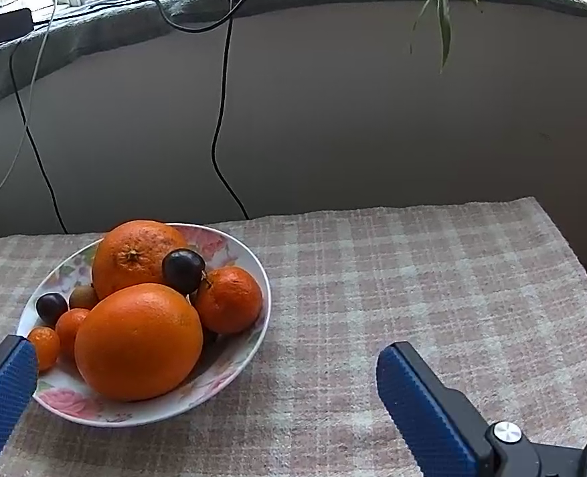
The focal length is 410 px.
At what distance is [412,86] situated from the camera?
0.434 metres

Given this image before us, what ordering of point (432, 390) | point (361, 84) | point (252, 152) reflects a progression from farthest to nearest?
point (252, 152), point (361, 84), point (432, 390)

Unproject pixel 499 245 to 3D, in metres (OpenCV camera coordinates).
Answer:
(0.181, 0.007, 0.327)

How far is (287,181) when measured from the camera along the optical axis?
1.634 feet

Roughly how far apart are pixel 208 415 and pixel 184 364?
43 millimetres

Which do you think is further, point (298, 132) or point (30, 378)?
point (298, 132)

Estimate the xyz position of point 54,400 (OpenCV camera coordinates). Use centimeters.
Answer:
(-13.5, 9.8, 19.9)

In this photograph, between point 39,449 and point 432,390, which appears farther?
point 39,449

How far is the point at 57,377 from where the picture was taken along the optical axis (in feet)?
0.724

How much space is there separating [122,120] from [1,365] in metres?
0.419

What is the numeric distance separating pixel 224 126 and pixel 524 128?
1.268 ft

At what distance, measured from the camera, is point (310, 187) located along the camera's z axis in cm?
50.4

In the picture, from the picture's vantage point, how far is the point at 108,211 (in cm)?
50.9

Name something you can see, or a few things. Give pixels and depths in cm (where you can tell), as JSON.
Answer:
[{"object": "checked cloth", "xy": [302, 473], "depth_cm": 19.9}, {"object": "brownish kiwi", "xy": [82, 297], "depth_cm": 26.0}, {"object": "kumquat", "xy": [44, 347]}, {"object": "back orange", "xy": [134, 255], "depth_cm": 25.0}, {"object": "bowl", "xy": [244, 260]}, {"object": "small mandarin", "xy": [72, 329]}]

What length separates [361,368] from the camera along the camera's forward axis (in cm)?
25.2

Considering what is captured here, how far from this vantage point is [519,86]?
433mm

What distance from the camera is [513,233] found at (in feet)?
1.101

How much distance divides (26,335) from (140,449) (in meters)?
0.116
